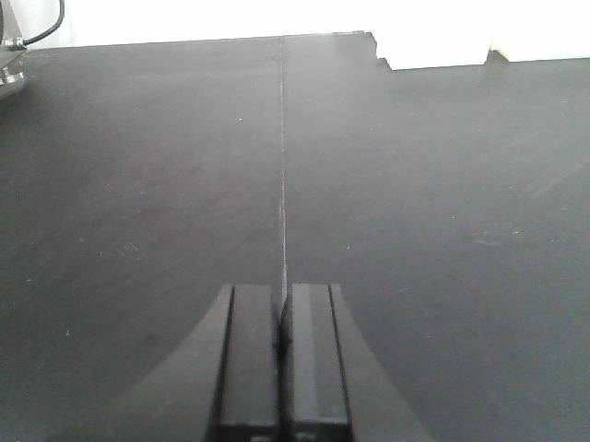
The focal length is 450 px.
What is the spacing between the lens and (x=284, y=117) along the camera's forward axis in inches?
20.66

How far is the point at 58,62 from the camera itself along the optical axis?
757 millimetres

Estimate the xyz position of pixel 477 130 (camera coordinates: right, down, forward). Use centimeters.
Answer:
(19.7, -7.1, 46.7)

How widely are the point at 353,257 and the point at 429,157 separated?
16.0cm

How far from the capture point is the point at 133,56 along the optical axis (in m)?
0.762

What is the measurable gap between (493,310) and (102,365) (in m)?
0.231

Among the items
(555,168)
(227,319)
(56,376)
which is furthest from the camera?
(555,168)

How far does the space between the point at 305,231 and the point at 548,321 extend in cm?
16.7

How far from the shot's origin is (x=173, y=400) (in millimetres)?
71

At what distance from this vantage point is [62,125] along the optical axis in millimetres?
543

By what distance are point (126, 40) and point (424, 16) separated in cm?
50.5

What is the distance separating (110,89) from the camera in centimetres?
63.4

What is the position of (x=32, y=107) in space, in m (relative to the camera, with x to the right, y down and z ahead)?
(-0.328, -0.121, 0.597)

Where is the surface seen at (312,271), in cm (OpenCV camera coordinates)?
(1.9, 4.9, 31.2)

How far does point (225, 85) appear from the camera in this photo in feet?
2.051

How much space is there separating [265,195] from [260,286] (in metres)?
0.286

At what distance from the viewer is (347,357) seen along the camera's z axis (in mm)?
87

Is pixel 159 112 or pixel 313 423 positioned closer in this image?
pixel 313 423

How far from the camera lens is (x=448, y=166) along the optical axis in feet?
1.359

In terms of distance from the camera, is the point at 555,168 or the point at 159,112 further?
the point at 159,112

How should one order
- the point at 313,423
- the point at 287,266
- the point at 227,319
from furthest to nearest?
the point at 287,266
the point at 227,319
the point at 313,423

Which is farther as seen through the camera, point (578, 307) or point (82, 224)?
point (82, 224)

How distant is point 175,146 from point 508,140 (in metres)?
0.335
